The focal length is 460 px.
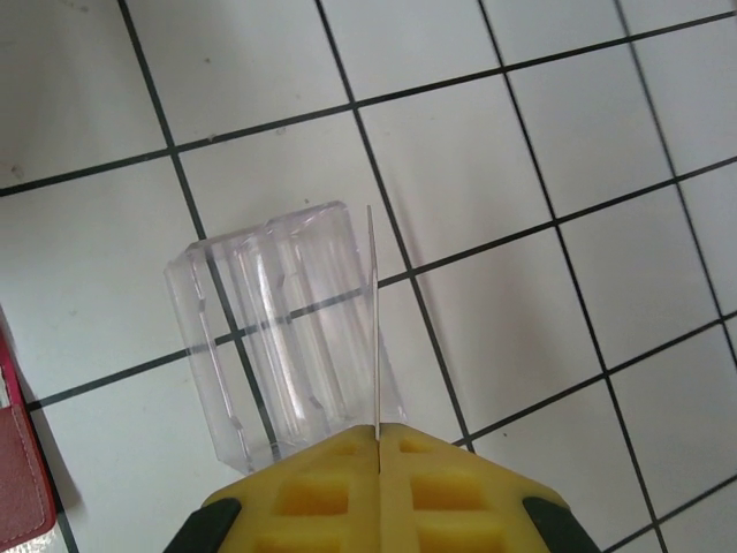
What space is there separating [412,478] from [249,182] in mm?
201

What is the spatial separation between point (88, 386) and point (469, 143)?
0.241 meters

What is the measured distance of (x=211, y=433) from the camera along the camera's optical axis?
22.7 centimetres

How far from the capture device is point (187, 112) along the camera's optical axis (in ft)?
0.768

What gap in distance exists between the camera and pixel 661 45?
12.17 inches

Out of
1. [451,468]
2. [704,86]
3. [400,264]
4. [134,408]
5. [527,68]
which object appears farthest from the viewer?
[704,86]

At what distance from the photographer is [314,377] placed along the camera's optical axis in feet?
0.788

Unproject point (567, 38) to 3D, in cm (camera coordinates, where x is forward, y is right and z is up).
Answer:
(29.2, 12.9, 15.7)

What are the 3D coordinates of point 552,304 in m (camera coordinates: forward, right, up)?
(0.276, 0.112, -0.014)

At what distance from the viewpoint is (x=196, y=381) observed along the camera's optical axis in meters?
0.227

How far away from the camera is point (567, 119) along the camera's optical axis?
28.7 cm

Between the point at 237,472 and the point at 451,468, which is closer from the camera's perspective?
the point at 451,468

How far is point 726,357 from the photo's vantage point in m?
0.305

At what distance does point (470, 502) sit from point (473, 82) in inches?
10.24

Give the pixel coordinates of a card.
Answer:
(374, 323)

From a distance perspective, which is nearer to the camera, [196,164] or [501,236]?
[196,164]

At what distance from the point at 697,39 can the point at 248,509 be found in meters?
0.408

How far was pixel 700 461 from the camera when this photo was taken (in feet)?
0.967
